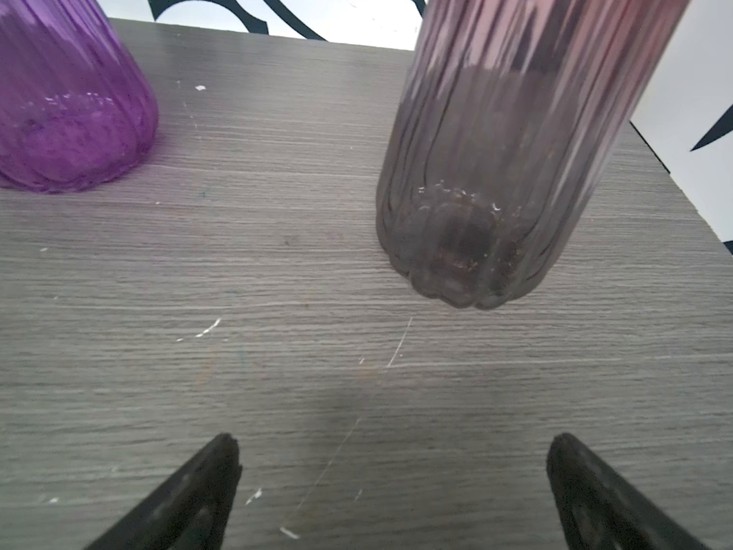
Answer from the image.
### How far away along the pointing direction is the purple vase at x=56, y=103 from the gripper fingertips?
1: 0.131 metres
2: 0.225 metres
1

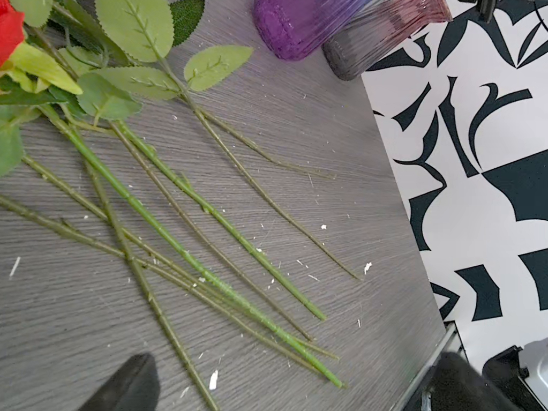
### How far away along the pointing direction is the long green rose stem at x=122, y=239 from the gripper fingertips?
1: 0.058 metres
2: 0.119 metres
2

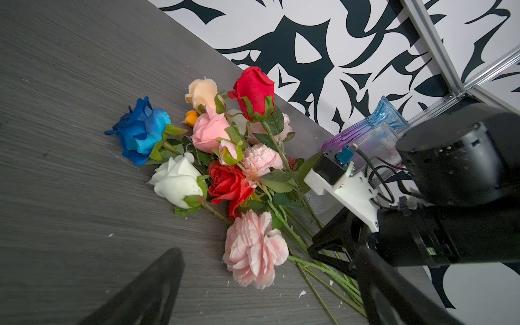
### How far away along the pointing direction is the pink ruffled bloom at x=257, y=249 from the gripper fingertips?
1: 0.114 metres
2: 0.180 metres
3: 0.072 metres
3

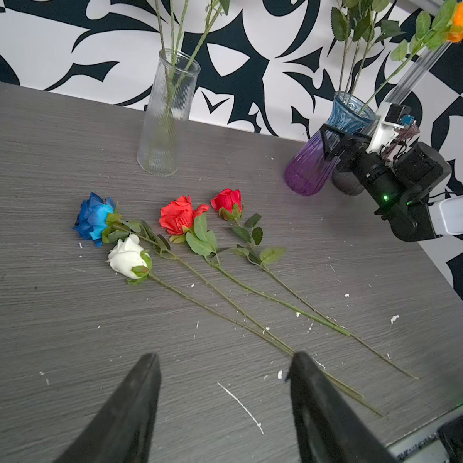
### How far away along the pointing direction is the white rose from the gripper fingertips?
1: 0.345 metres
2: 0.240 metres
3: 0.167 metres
2

